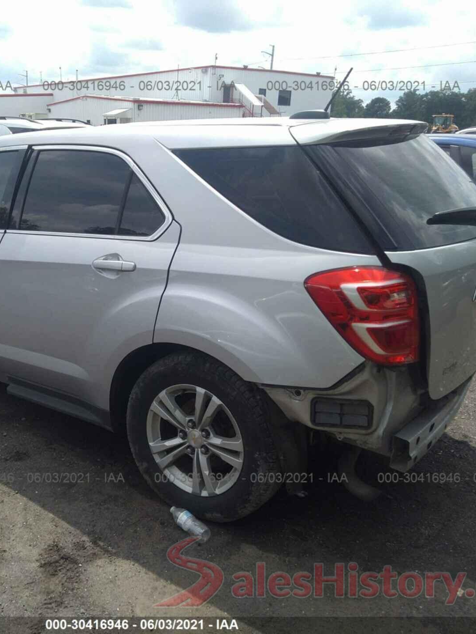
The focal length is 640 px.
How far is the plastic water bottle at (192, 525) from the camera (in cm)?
306.8
